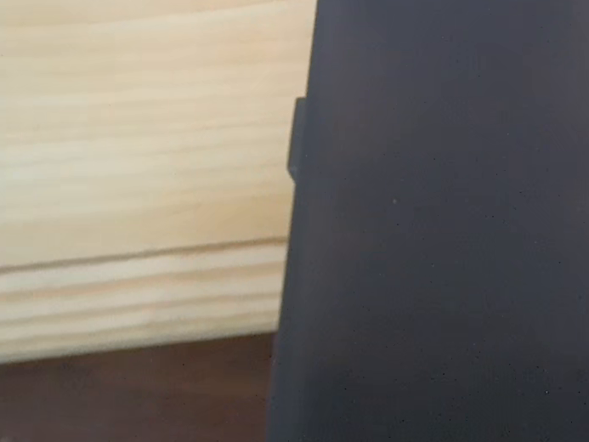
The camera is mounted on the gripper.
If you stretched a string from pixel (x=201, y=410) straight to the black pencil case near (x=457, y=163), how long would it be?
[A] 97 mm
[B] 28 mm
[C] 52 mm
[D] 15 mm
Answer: [A] 97 mm
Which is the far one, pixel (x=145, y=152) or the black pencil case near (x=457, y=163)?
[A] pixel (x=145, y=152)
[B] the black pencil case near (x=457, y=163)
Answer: [A] pixel (x=145, y=152)
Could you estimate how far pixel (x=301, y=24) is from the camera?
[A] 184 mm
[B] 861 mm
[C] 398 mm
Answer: [A] 184 mm
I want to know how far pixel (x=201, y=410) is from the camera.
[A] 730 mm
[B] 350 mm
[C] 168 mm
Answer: [C] 168 mm
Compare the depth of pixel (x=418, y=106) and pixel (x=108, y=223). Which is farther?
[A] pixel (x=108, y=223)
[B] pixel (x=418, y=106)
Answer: [A] pixel (x=108, y=223)
